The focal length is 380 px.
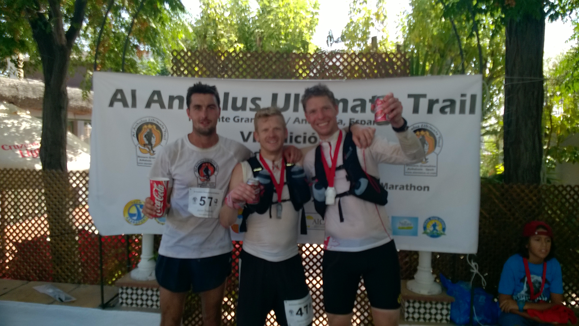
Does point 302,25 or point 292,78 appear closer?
point 292,78

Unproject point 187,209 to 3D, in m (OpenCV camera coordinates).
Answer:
(-0.76, 0.34, 2.85)

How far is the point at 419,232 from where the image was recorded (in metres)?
3.29

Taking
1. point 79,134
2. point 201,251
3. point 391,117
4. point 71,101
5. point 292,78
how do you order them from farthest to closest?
point 79,134 → point 71,101 → point 292,78 → point 201,251 → point 391,117

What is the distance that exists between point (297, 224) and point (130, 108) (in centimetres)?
194

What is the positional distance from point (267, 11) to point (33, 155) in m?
16.0

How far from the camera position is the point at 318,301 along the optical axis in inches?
151

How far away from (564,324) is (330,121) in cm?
255

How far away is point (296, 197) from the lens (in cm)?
255

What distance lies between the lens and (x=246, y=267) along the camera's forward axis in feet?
8.68

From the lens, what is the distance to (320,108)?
104 inches

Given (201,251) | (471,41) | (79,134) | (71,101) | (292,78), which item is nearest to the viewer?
(201,251)

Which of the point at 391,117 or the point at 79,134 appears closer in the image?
the point at 391,117

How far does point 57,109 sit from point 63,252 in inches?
71.7

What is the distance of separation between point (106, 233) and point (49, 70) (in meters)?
2.63

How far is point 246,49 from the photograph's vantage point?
64.1 feet

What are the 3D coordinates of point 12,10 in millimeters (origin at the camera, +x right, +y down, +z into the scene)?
(-3385, -1861, 4664)

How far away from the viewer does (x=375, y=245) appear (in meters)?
2.54

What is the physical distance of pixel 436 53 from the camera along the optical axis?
8.25 metres

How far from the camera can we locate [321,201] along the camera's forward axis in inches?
101

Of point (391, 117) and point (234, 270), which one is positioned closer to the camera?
point (391, 117)

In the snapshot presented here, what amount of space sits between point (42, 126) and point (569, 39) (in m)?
9.00

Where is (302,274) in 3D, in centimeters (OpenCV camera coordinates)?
(9, 78, 268)
